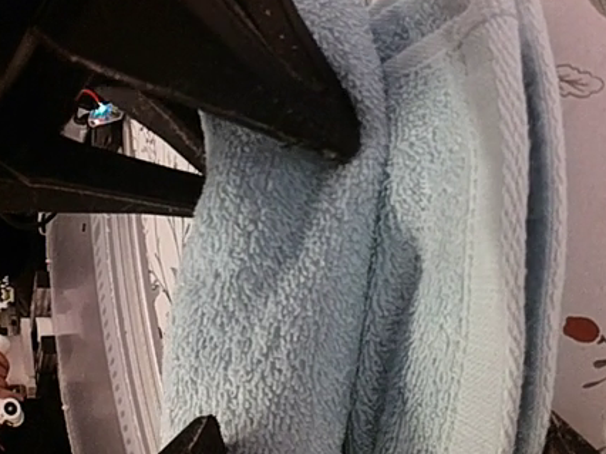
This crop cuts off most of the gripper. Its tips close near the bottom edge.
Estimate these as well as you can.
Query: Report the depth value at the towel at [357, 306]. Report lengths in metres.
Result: Approximately 0.110 m
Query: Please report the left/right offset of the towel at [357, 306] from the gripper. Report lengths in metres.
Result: 0.003 m left
